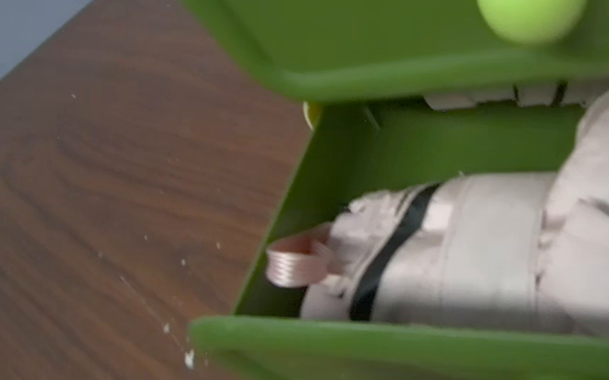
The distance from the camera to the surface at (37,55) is 590 mm.
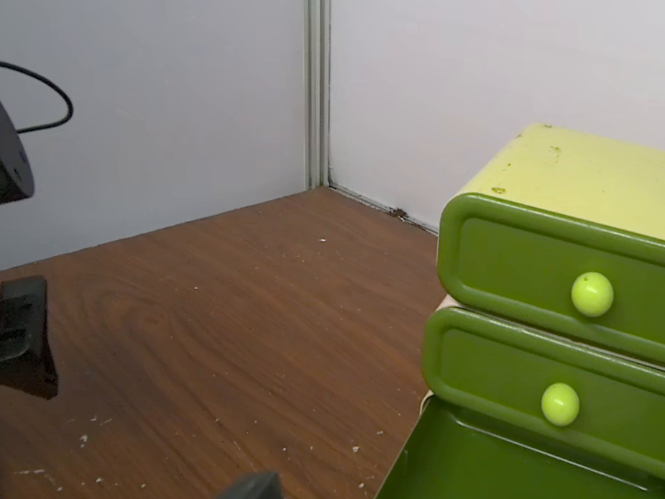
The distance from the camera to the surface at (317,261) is 726 mm.
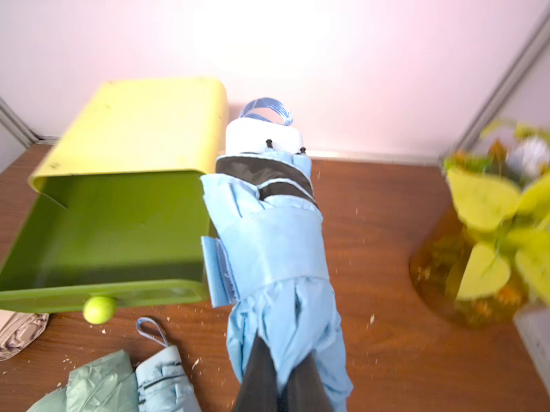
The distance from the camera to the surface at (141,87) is 366 mm.
